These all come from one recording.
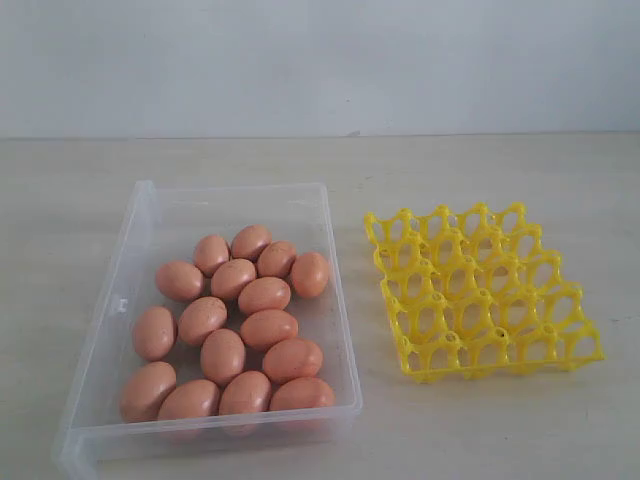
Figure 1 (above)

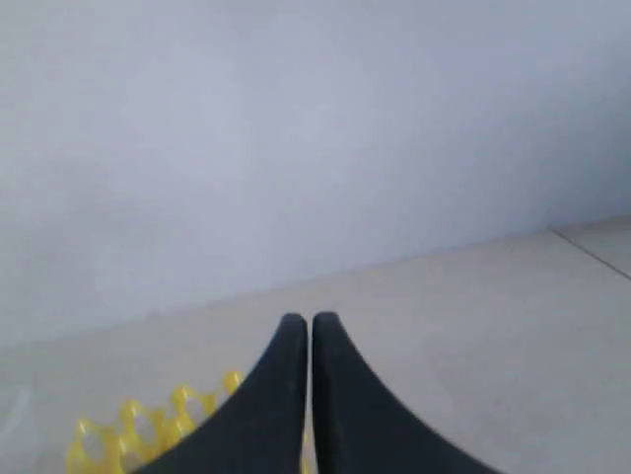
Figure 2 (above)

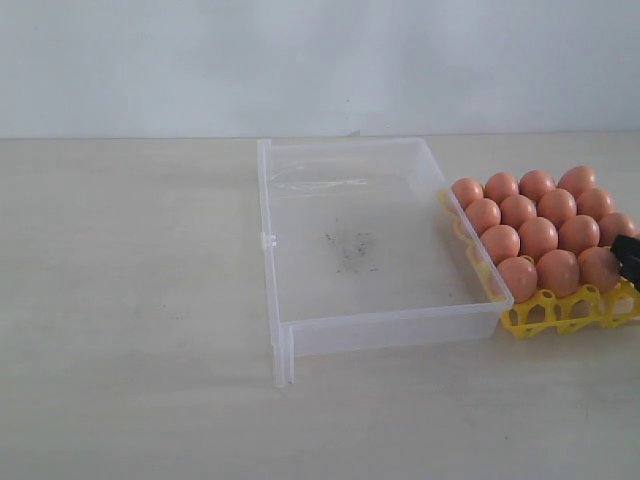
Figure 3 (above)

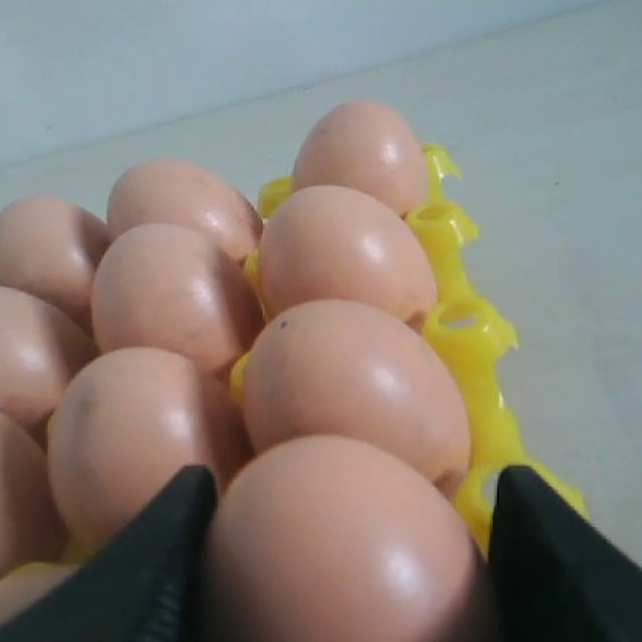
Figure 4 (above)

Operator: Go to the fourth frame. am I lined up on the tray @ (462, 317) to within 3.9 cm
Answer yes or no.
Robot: Yes.
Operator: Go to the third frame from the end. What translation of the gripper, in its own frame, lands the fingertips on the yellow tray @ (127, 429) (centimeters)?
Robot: 16.7 to the left / 26.7 down / 25.4 forward
